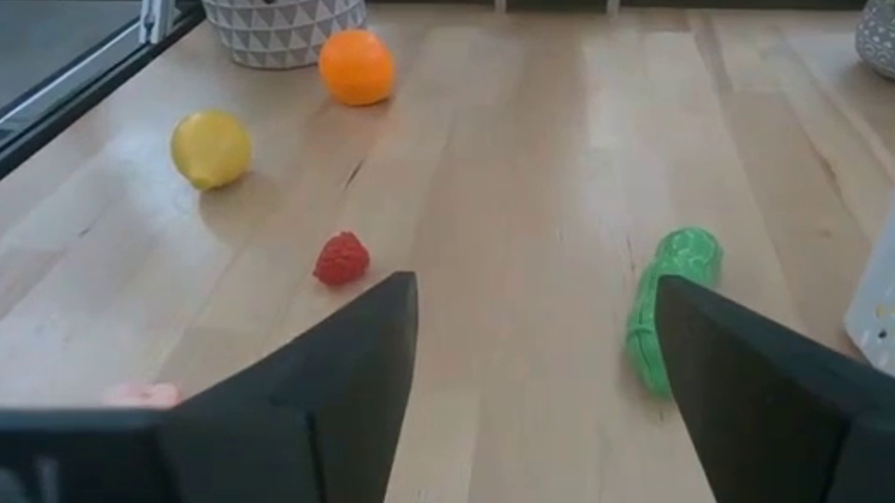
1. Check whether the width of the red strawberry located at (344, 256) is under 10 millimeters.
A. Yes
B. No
B
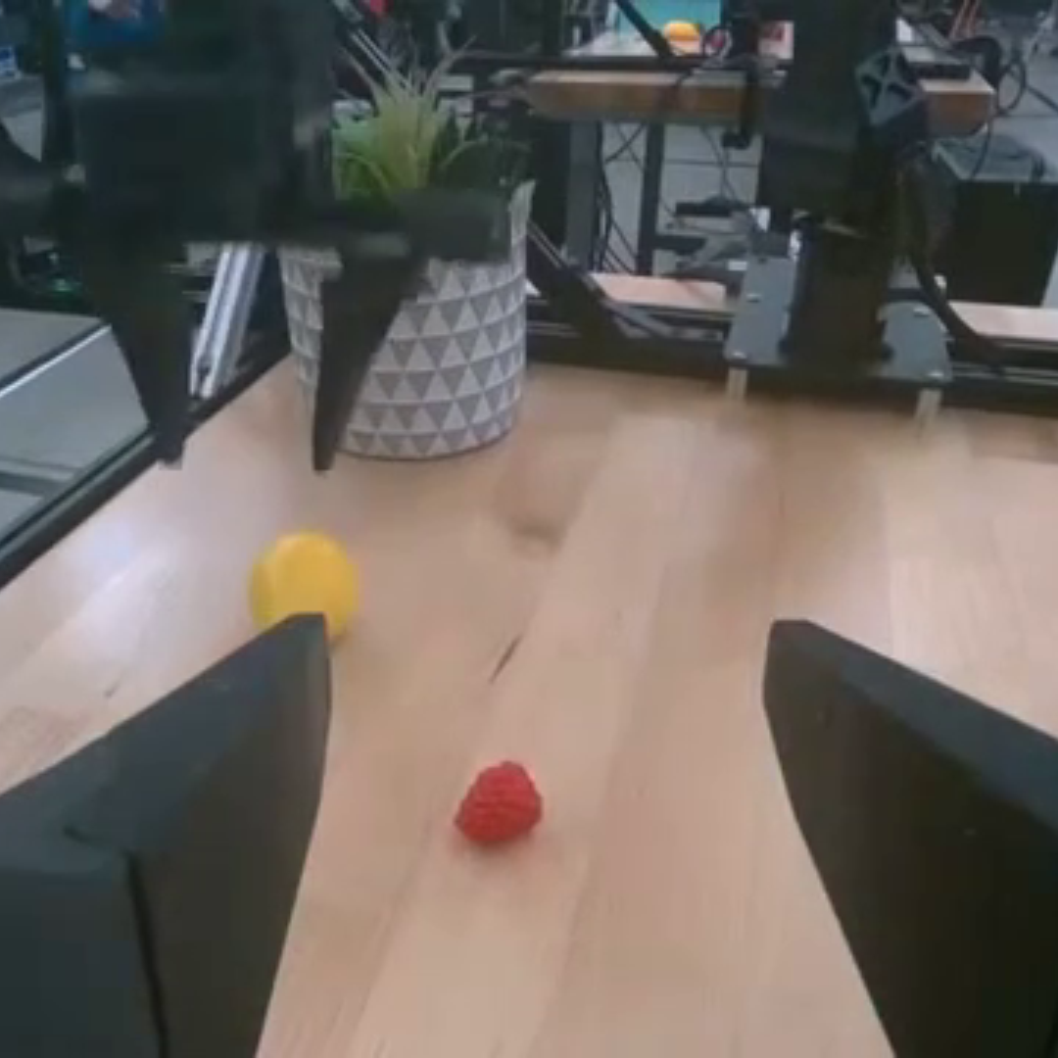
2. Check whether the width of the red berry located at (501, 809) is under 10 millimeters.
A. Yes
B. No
B
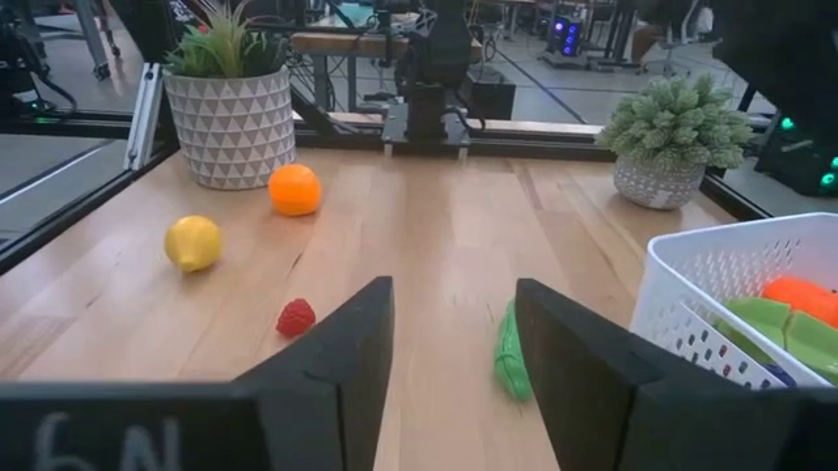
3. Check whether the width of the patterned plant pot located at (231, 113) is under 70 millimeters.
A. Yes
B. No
B
